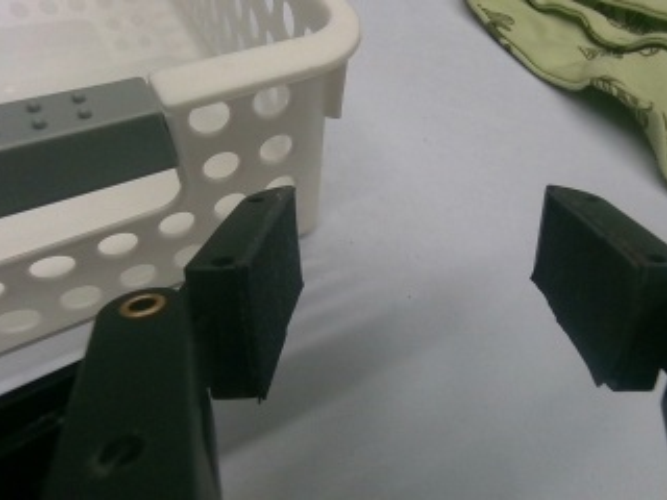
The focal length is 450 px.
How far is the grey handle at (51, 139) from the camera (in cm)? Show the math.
Real size ~ 1.6 cm
Edge pixels: (39, 96), (67, 196)
Size in pixels = sqrt((67 - 39)**2 + (196 - 96)**2) = 104 px
Distance = focal length * real size / size in pixels = 450 * 1.6 / 104 = 6.9 cm
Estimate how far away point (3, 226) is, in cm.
14.2
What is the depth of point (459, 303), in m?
0.15
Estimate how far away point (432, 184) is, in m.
0.18
